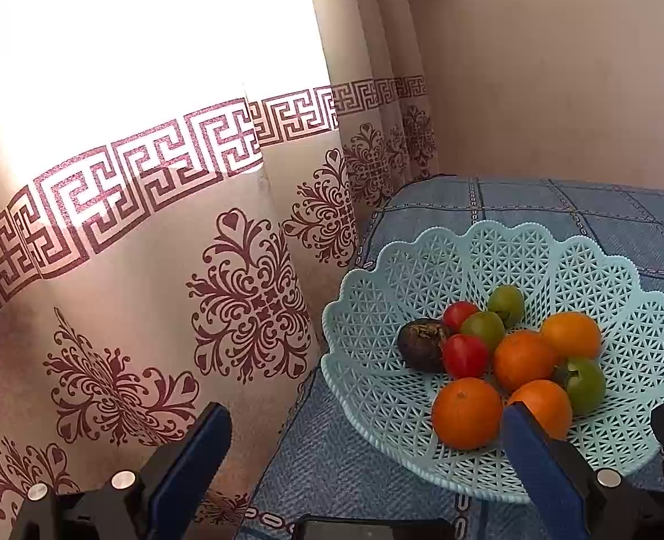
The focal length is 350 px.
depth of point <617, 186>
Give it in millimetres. 428
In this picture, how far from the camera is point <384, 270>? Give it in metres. 0.245
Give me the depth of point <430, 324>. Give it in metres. 0.208
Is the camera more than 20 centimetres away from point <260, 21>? Yes.
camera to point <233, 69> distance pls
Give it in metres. 0.206
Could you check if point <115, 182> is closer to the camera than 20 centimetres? Yes.
